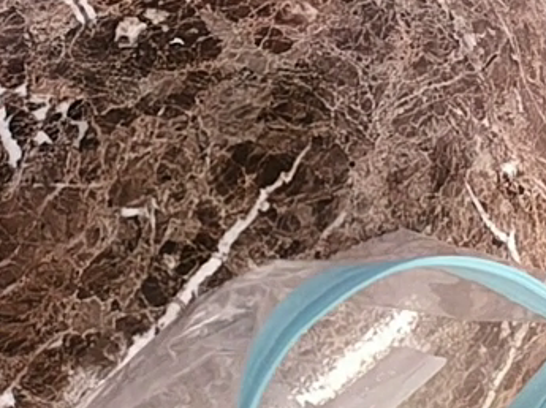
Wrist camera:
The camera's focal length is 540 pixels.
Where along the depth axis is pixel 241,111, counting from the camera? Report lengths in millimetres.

243 millimetres, roughly.

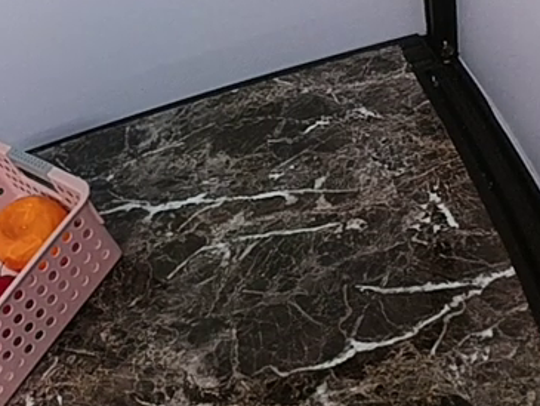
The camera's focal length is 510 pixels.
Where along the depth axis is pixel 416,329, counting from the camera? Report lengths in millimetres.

333 millimetres, roughly.

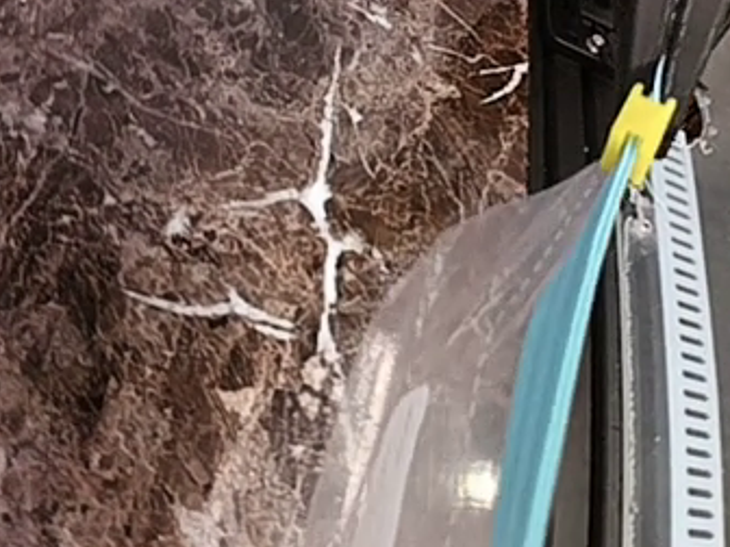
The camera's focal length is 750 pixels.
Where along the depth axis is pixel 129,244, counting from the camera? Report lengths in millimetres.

297 millimetres, roughly.

